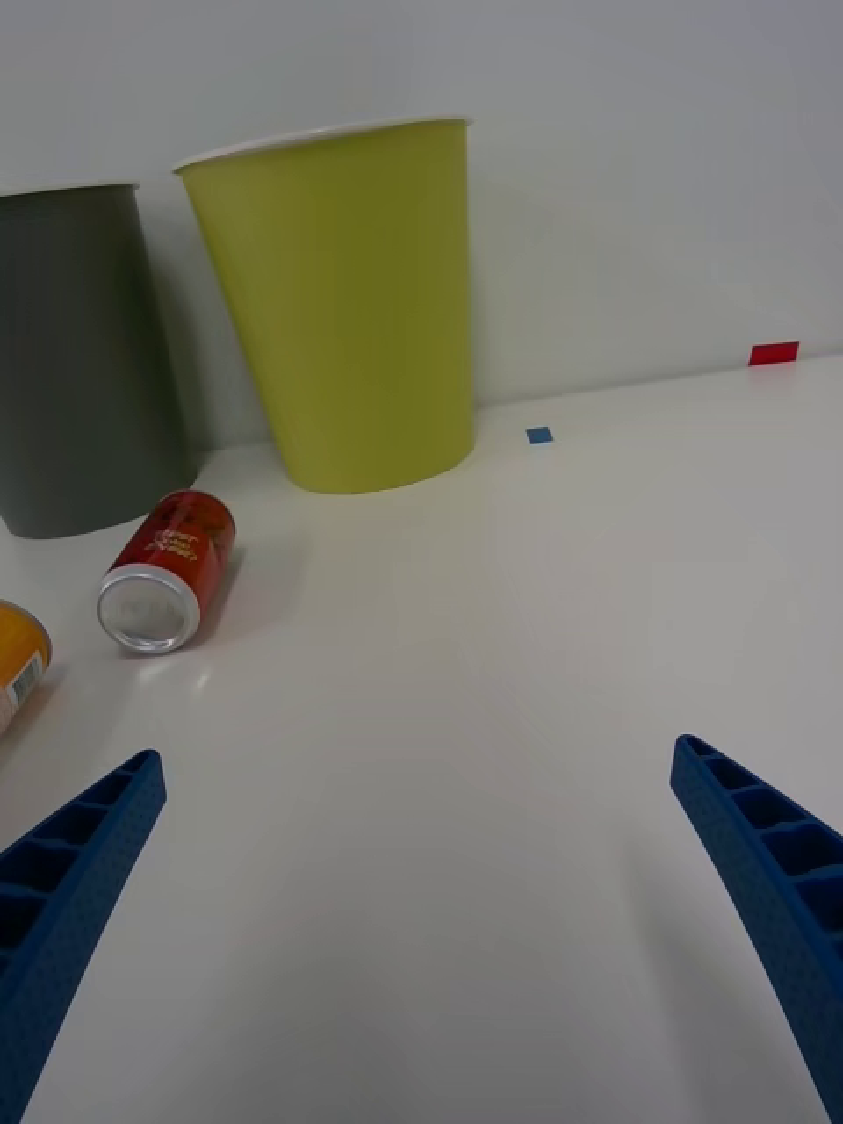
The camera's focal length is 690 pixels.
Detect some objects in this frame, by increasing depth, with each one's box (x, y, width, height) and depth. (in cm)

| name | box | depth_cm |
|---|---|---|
| red soda can | [97, 490, 138, 163] | 33.9 |
| yellow-green bin | [174, 118, 298, 374] | 42.7 |
| dark gray bin | [0, 184, 195, 353] | 50.5 |
| blue tape piece | [525, 427, 28, 17] | 57.3 |
| red tape piece | [748, 341, 51, 26] | 64.9 |

